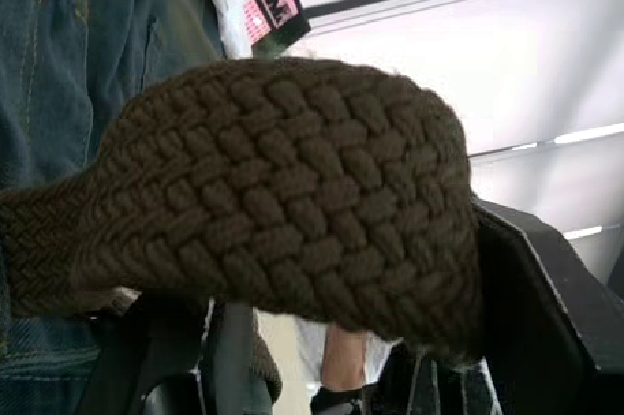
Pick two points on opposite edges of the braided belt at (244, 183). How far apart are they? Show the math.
True size ≈ 3.1 cm
Edge pixels: (234, 301), (255, 60)
Size in the image = √((255 − 234)² + (301 − 60)²) = 242 px
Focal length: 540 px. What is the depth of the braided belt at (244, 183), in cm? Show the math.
Depth = focal length × true size ÷ size in the image = 540 × 3.1 ÷ 242 = 6.9 cm
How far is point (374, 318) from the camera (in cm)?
6.5
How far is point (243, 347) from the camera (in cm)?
8.3
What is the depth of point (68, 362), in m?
0.18
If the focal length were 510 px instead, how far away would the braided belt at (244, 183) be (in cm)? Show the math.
Depth = focal length × true size ÷ size in the image = 510 × 3.1 ÷ 242 = 6.5 cm
